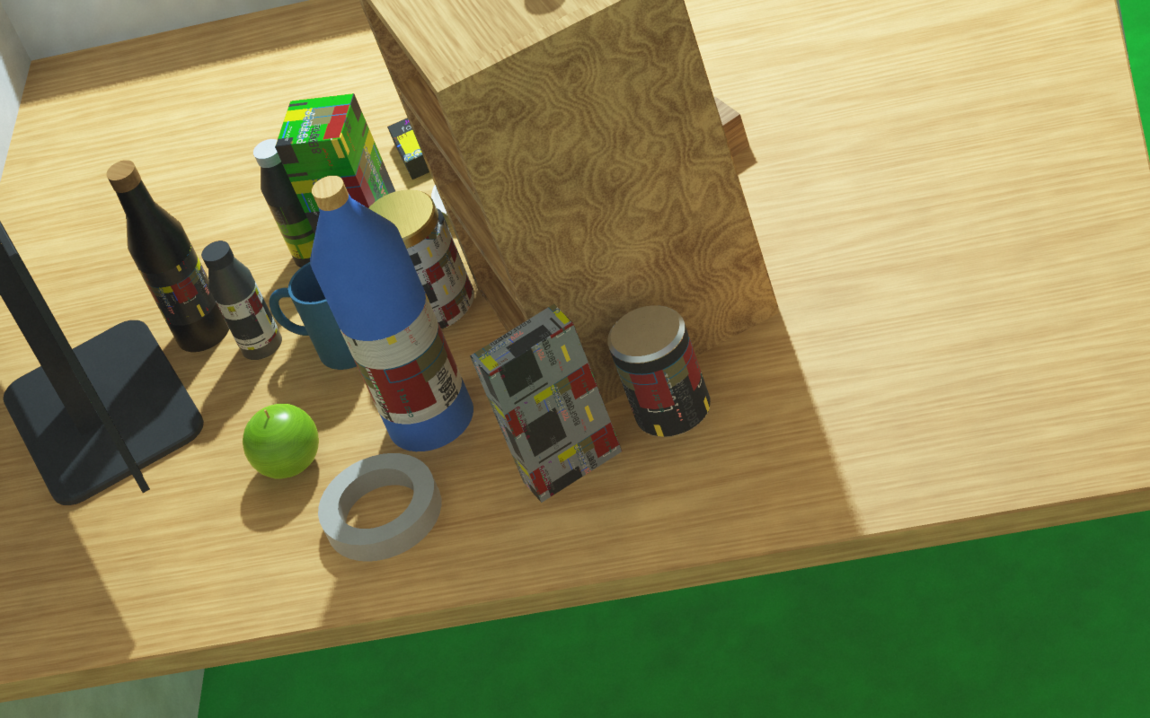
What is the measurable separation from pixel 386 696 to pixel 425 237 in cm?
90.2

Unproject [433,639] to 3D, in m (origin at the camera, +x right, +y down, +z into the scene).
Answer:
(-0.179, 0.356, 3.453)

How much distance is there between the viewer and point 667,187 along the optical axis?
2.504 meters

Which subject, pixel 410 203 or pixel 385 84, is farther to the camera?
pixel 385 84

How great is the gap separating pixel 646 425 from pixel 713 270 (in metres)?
0.162

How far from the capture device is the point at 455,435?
264.8 cm

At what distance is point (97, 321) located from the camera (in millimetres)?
2930

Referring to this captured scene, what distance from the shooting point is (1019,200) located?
2.671m

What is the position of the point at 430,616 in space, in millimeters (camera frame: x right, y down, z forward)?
(-133, 237, 2505)

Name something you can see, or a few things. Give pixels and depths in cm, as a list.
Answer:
- bottle (241, 302): 276.0 cm

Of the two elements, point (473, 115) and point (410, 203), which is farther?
point (410, 203)

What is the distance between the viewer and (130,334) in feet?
9.460

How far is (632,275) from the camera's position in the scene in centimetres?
254.8

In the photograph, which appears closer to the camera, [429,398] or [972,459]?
[972,459]

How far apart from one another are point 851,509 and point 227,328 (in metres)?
0.756

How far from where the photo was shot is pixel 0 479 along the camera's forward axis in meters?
2.791

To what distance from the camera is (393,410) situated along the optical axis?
8.581 feet

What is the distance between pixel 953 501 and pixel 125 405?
89.1 cm
